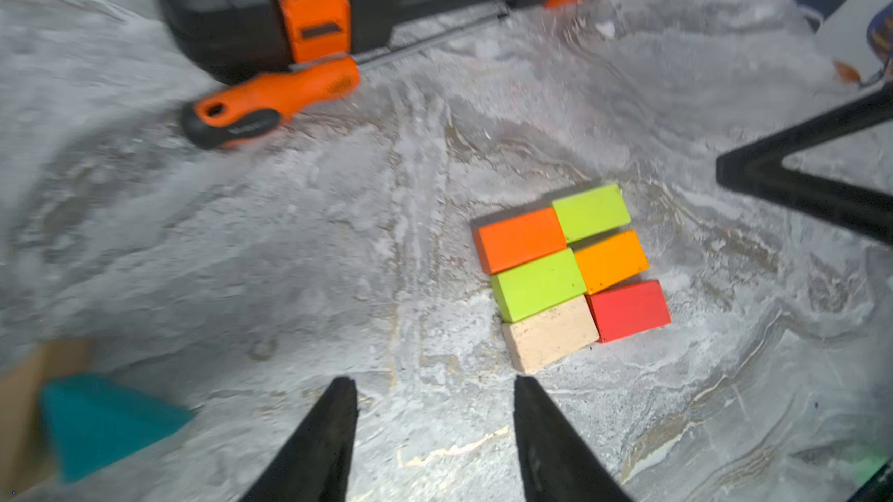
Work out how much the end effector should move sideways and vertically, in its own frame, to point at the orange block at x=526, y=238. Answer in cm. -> 6.2 centimetres to the right and 3.8 centimetres down.
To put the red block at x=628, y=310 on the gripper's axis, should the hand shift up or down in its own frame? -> Down.
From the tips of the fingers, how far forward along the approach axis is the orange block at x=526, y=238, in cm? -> 13.7 centimetres.
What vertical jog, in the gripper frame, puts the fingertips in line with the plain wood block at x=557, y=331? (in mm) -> 84 millimetres down.
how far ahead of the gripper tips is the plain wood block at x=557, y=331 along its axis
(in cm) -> 10.2 centimetres.
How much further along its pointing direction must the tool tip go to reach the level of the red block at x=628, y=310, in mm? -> 118 millimetres.
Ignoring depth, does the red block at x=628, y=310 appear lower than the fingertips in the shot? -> No.
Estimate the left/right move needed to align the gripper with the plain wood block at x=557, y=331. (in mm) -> 79 millimetres to the right.
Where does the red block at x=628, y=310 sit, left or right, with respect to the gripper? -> Right.
